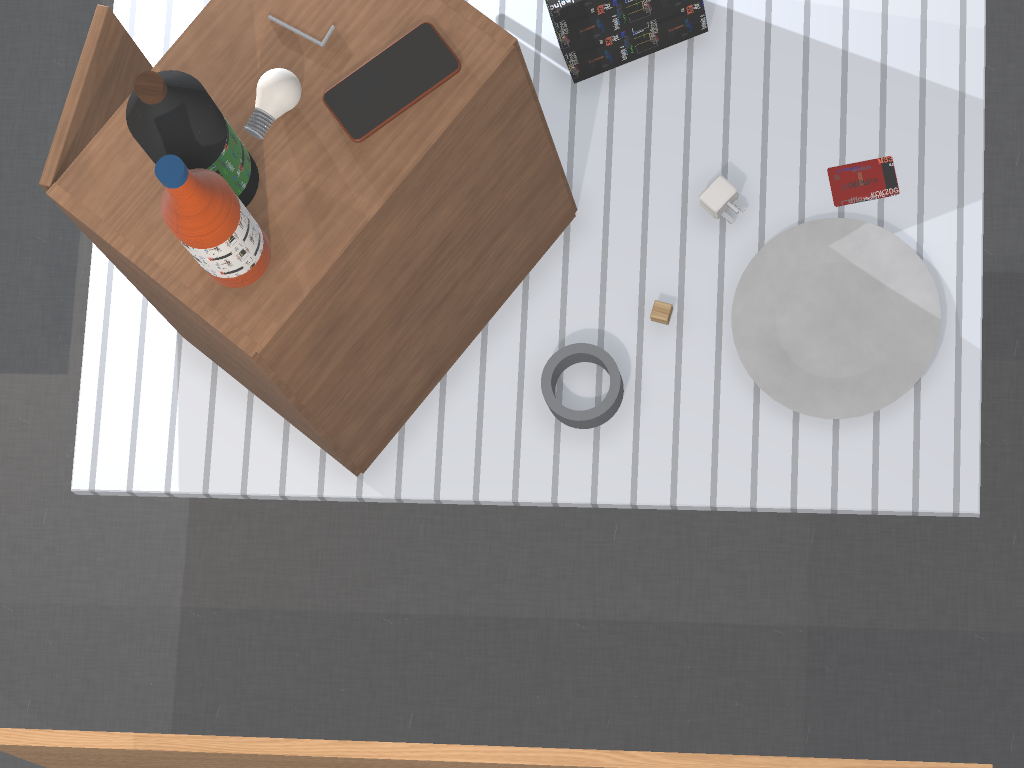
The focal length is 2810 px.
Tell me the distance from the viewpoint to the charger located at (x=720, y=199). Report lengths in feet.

11.9 feet.

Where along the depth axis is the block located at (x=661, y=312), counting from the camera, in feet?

11.9 feet.

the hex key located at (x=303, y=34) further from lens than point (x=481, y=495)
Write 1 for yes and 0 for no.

0

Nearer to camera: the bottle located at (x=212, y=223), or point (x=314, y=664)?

The bottle located at (x=212, y=223).

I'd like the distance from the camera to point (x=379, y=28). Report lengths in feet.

10.2 feet.

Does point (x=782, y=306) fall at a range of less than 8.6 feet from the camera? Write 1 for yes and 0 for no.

0

